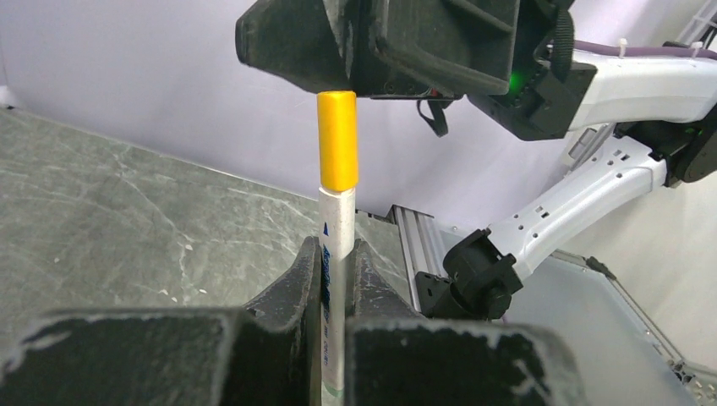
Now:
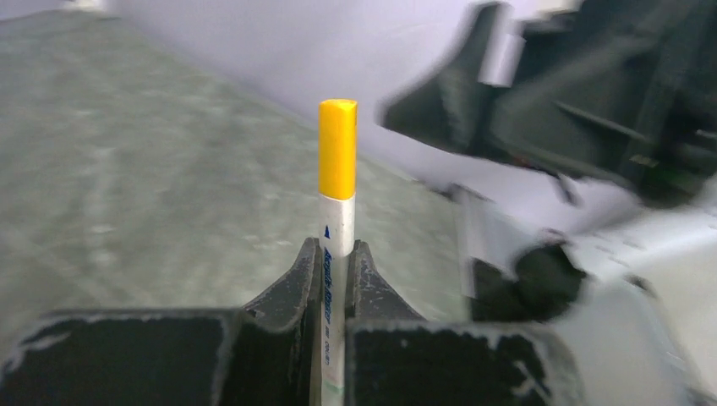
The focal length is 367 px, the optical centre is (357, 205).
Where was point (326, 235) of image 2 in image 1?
moved
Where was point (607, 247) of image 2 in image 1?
[526, 225]
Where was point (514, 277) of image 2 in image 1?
[451, 280]
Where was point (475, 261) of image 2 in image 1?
[421, 276]
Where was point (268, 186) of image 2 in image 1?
[185, 243]
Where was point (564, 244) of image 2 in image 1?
[490, 234]
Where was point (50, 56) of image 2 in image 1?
out of view
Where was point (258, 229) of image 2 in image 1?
[173, 287]
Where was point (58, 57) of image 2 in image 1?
out of view
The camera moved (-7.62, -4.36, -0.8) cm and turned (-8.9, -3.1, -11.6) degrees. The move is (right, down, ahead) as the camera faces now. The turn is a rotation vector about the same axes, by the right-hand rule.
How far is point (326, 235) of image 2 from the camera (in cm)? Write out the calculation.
In image 1: it moved, so can't triangulate
Estimated depth: about 12.2 cm
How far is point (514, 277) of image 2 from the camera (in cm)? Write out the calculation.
In image 1: (451, 280)
Lens distortion: small
Corrected for the turn = (451, 280) rotated by (8.9, 3.1, 11.6) degrees = (459, 242)
Disparity in x = 459 - 514 = -55 px
Pixels from centre = 459 - 357 = 102 px
Depth = (focal length * move right - pixels from centre * move ahead) / disparity = (367 * (-7.62) - 102 * (-0.8)) / (-55) = (-2796.54 - (-81.6)) / (-55) = -2714.94 / (-55) = 49.4 cm
